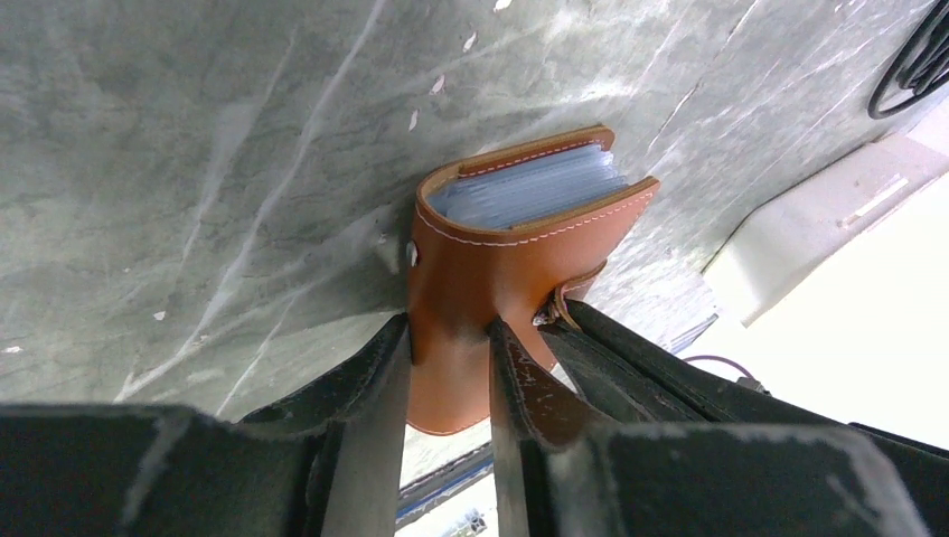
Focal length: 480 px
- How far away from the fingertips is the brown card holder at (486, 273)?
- 0.04 m
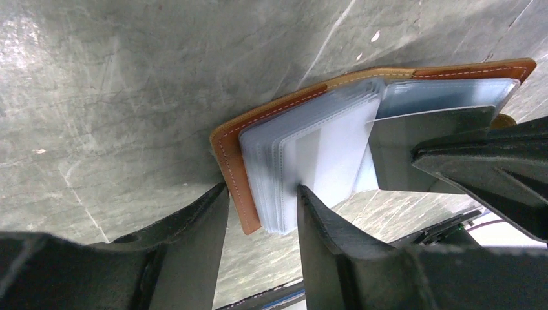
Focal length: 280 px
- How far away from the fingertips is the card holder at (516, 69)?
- 0.13 m
